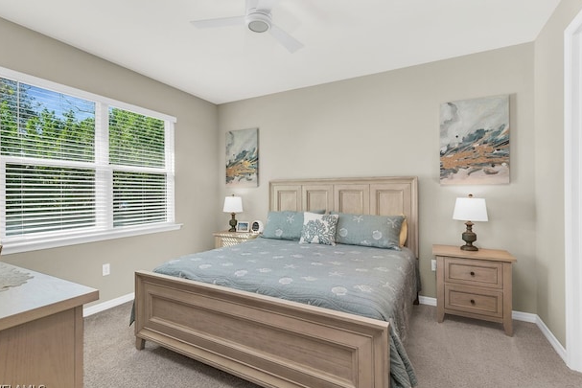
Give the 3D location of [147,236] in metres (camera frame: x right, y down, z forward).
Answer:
(-1.79, 0.53, 3.56)

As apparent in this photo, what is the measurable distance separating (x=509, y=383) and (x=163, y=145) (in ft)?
13.6

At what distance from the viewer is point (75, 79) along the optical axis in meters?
2.84

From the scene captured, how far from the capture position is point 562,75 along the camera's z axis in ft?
7.16

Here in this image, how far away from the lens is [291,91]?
4047mm

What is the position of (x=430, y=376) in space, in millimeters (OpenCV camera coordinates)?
(938, 1229, 1934)

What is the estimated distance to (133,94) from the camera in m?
3.41

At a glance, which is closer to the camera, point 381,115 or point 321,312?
point 321,312

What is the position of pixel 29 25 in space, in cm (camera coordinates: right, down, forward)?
(-226, -146, 247)

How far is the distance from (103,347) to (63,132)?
2.03 metres

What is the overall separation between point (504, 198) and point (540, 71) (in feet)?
3.92

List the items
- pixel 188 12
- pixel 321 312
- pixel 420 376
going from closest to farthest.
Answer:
pixel 321 312, pixel 420 376, pixel 188 12

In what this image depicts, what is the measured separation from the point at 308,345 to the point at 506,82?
3121 millimetres

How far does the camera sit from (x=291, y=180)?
3.98m

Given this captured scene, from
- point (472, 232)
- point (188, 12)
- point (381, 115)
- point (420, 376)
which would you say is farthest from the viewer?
point (381, 115)

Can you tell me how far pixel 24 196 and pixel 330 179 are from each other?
3.10 metres

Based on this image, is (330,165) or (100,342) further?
(330,165)

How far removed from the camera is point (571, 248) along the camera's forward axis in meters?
2.04

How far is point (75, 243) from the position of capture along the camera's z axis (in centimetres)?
280

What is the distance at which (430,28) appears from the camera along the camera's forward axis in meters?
2.56

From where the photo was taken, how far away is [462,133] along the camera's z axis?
305 cm

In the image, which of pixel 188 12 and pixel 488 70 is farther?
pixel 488 70

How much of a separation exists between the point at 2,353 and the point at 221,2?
2.38 metres
